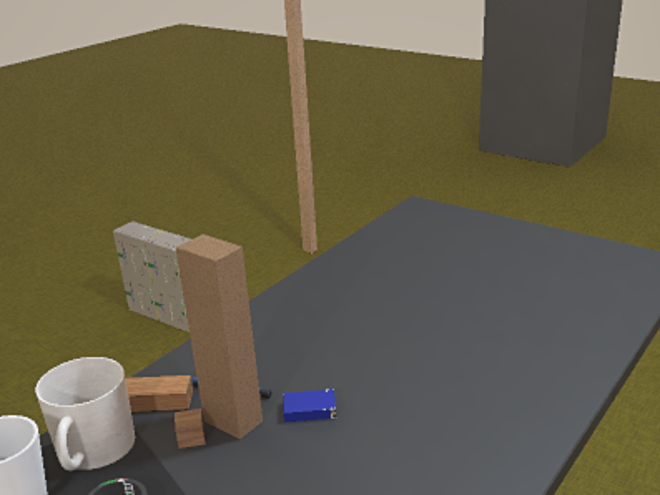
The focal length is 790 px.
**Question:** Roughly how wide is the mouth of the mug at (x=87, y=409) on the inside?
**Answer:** 3.3 in

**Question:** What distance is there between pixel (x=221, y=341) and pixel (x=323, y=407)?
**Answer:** 6.0 in

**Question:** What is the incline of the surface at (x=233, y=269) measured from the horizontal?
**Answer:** 90°

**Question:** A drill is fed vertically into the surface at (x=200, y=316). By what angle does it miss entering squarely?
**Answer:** 90°

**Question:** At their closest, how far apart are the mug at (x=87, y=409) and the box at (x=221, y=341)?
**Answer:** 2.9 in

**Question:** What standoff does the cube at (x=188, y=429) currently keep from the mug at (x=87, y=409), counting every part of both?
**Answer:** 1.8 in

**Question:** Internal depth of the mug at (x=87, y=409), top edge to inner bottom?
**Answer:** 3.2 in

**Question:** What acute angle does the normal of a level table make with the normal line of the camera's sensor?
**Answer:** 64°

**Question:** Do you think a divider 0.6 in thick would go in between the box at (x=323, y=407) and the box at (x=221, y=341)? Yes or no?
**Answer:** yes

